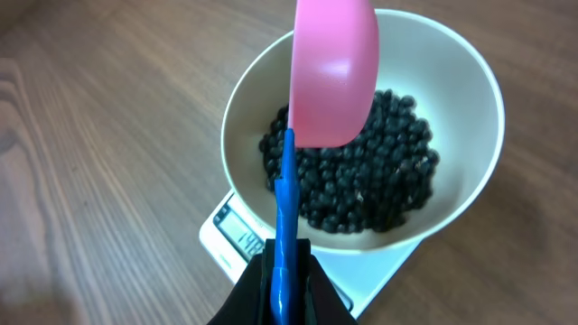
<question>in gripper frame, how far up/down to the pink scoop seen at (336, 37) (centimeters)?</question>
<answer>Go 6.8 cm up.</answer>
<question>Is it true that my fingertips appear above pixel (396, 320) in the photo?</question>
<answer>Yes.</answer>
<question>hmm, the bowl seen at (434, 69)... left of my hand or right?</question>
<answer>For the bowl seen at (434, 69), it's right.</answer>
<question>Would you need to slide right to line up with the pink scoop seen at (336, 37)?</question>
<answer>yes</answer>
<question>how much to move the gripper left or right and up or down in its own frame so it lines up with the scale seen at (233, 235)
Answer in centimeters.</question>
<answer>It's 4.9 cm to the left and 10.0 cm down.</answer>
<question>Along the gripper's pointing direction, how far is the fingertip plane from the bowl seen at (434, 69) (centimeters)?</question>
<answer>13.5 cm in the pointing direction.</answer>
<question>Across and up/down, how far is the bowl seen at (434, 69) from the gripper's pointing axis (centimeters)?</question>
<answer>The sideways and vertical offset from the gripper's axis to the bowl seen at (434, 69) is 10.0 cm to the right and 4.7 cm up.</answer>
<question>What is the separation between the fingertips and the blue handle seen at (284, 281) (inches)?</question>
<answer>1.0 in in a straight line.</answer>
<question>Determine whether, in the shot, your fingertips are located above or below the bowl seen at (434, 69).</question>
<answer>The fingertips appear below the bowl seen at (434, 69) in the shot.</answer>
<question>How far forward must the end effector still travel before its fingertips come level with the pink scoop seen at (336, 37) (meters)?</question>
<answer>0.044 m more.</answer>
